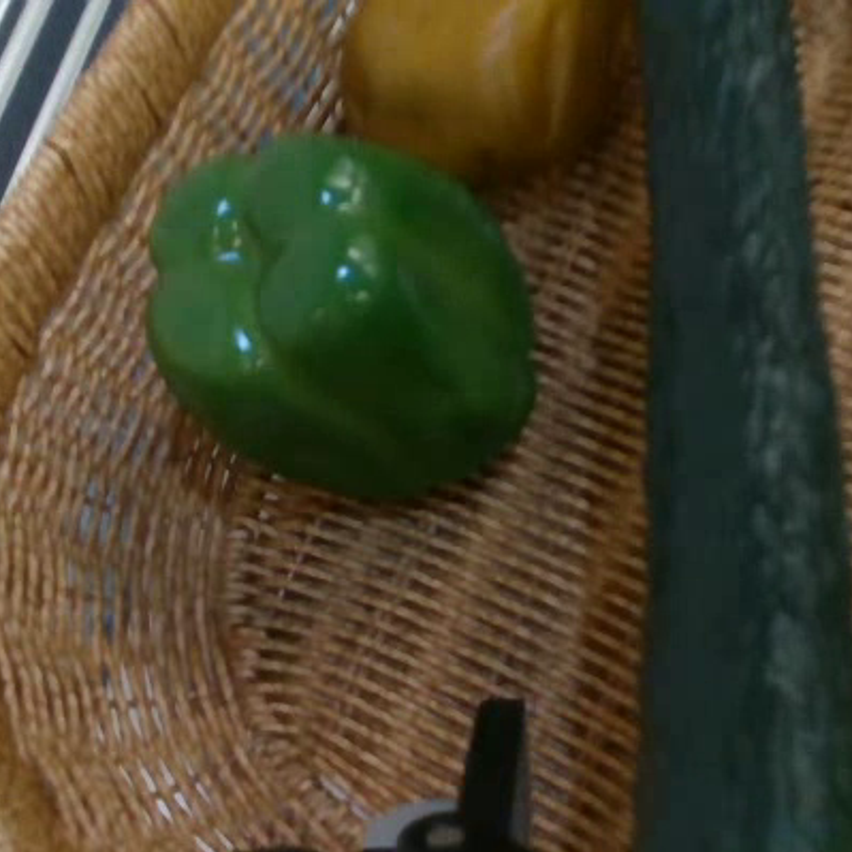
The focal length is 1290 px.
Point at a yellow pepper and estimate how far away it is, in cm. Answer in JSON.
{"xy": [472, 75], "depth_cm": 31.0}
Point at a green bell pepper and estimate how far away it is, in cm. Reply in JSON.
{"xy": [344, 319], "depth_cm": 25.7}
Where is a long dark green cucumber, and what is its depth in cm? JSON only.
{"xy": [752, 534], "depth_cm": 23.0}
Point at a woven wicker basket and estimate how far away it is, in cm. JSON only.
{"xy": [165, 705], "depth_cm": 30.7}
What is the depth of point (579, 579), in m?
0.314
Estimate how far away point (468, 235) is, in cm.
29.0
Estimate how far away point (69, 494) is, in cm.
30.8
